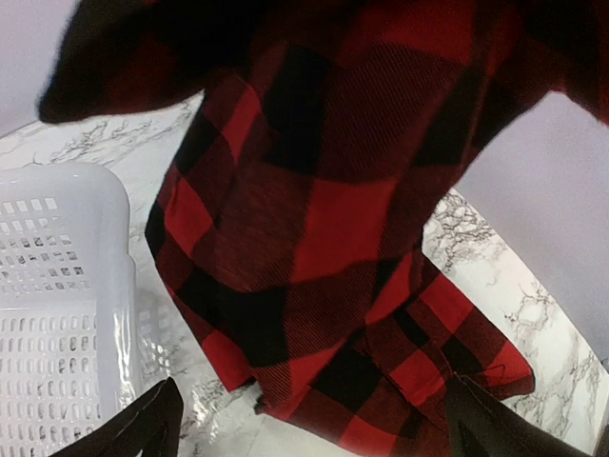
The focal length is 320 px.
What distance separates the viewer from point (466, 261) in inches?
12.14

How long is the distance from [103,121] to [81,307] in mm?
227

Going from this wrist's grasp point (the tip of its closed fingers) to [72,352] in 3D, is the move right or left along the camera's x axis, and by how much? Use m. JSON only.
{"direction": "left", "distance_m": 0.169}

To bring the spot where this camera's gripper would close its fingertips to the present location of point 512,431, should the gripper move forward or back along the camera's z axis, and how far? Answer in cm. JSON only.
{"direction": "back", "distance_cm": 3.8}

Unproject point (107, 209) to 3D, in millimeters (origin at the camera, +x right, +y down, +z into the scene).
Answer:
(-101, -12, 138)

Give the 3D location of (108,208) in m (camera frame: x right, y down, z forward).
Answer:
(-0.101, -0.013, 0.138)

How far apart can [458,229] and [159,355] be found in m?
0.314

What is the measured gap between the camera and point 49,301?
0.598ft

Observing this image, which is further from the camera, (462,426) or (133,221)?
(133,221)

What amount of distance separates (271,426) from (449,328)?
0.141 meters

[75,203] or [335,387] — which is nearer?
[75,203]

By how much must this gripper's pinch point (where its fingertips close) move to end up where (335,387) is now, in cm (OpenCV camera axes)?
(1.6, 4.9, 10.6)

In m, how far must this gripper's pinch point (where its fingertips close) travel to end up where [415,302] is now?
0.152

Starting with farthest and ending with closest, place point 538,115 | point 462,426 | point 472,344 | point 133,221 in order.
point 538,115, point 133,221, point 472,344, point 462,426

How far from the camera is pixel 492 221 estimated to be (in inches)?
14.43

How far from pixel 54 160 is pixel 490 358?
0.441m

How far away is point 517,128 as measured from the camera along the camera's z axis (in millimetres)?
322

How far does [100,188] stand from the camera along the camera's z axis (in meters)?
0.138

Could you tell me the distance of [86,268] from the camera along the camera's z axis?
0.559 feet

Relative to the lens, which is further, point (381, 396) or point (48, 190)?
point (381, 396)

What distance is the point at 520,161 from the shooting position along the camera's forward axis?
0.335m

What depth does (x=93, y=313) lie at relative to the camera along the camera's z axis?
0.192 meters

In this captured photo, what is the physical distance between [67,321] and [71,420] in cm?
7.3

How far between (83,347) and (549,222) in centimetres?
49.7

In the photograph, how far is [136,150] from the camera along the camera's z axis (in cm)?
28.9

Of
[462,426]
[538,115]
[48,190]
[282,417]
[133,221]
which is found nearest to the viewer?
[462,426]

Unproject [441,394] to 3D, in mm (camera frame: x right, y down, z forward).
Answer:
(90, 110, 190)
